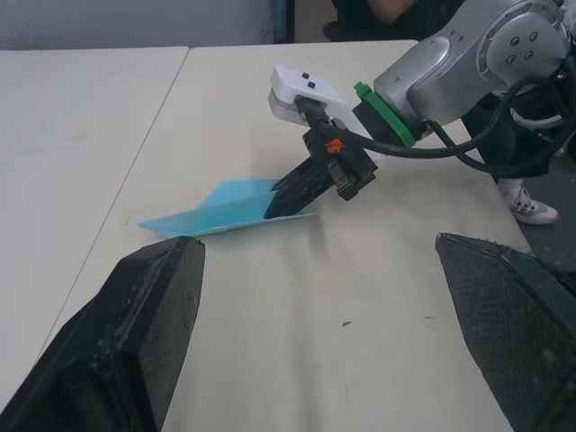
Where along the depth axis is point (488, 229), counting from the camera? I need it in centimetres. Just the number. 29.7
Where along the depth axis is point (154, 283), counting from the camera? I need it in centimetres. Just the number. 6.7
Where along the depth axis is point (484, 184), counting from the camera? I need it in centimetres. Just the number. 33.2
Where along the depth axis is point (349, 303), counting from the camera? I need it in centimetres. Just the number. 26.0
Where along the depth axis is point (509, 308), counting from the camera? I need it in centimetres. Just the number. 6.9
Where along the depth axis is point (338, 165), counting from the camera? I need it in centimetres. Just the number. 24.6
